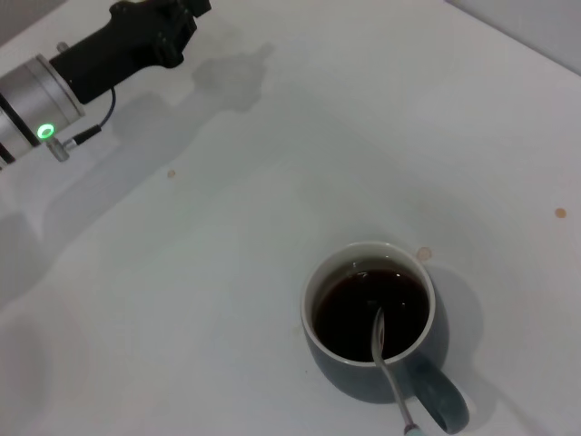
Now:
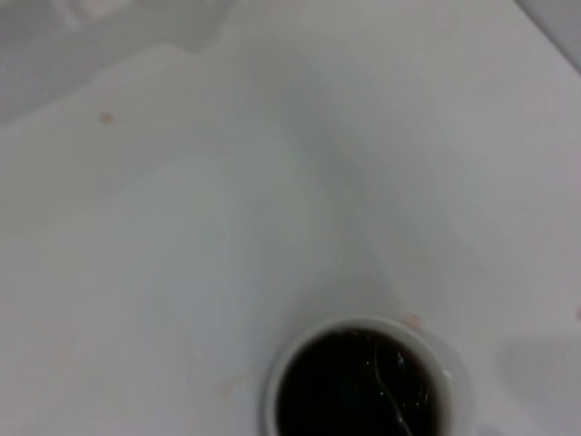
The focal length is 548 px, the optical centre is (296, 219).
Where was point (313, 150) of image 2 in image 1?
[321, 152]
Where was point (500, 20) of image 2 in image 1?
[444, 19]
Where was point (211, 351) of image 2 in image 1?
[278, 308]
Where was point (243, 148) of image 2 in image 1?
[271, 166]
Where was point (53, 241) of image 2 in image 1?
[153, 263]
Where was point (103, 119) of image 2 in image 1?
[169, 175]
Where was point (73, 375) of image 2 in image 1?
[185, 347]
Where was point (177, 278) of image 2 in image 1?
[243, 265]
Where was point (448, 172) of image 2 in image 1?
[426, 138]
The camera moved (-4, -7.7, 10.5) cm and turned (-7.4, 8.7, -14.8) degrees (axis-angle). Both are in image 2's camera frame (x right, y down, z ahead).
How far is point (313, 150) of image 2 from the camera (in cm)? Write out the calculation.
Same point in image 1: (321, 152)
Lens distortion: small
With the camera's turn undone = (321, 152) rotated by (7.4, -8.7, 14.8) degrees = (264, 77)
Parallax in y = 77 - 150 = -73 px
Pixels from centre = 77 - 219 = -142 px
Depth = (focal length * move down - pixels from centre * move ahead) / parallax = (548 * (-7.7) - (-142) * 10.5) / (-73) = (-4219.6 - (-1491)) / (-73) = -2728.6 / (-73) = 37.4 cm
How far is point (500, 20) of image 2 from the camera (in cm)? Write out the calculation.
Same point in image 1: (444, 19)
Lens distortion: small
With the camera's turn undone = (444, 19) rotated by (7.4, -8.7, 14.8) degrees = (419, -20)
Parallax in x = 419 - 500 = -81 px
Pixels from centre = 419 - 296 = 123 px
Depth = (focal length * move right - pixels from centre * move ahead) / parallax = (548 * (-4) - 123 * 10.5) / (-81) = (-2192 - 1291.5) / (-81) = -3483.5 / (-81) = 43.0 cm
